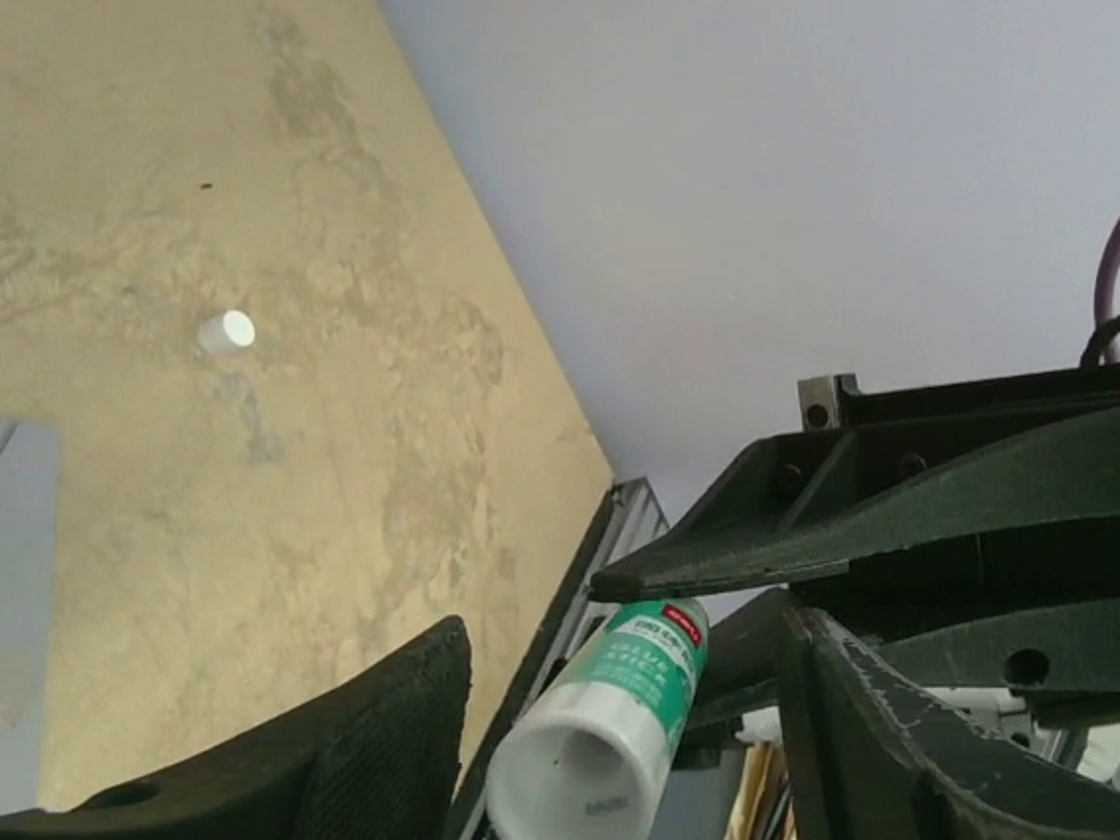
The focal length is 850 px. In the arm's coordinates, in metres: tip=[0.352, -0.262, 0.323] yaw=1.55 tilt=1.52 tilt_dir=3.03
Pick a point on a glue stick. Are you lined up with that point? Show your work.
Glue stick: pixel (579, 765)
Where the gripper would land if lowered vertically: (637, 621)
Gap right in the image ≈ -0.015 m
Gap up in the image ≈ -0.029 m
Image right, in the arm's axes = (cos(yaw), sin(yaw)) = (cos(1.55), sin(1.55)) = (0.021, 1.000)
Image up, in the arm's axes = (-sin(yaw), cos(yaw)) = (-1.000, 0.021)
Move = gap right · image right + gap up · image up = -0.015 · (0.021, 1.000) + (-0.029) · (-1.000, 0.021) = (0.029, -0.016) m
Target = tip + move = (0.352, -0.262) + (0.029, -0.016) = (0.381, -0.278) m
Length of the move = √(0.029² + (-0.016)²) = 0.033 m
Lined up (within 0.02 m)? 0.033 ≥ 0.02, so no
